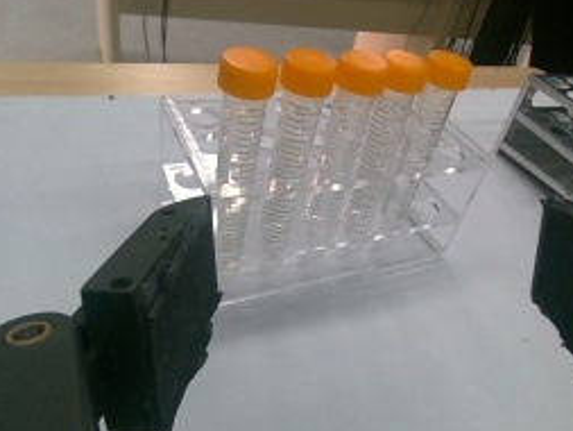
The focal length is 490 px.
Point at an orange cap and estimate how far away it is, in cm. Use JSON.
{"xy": [247, 66], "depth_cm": 17.1}
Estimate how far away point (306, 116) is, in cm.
19.2
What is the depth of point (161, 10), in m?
1.406
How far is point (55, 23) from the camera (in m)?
2.054
